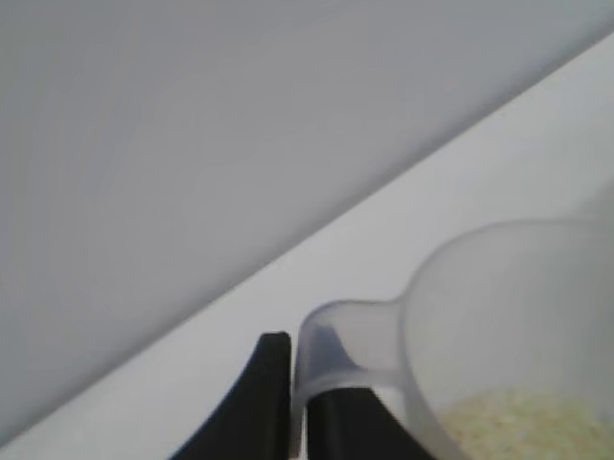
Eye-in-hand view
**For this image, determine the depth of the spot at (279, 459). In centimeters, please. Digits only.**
7.7

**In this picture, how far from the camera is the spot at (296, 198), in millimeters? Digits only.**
364

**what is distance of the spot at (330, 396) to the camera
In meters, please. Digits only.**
0.093

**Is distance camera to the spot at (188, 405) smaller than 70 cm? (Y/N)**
Y

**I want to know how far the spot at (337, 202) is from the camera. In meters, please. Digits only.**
0.375

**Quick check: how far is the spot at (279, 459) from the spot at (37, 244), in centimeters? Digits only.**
26.8

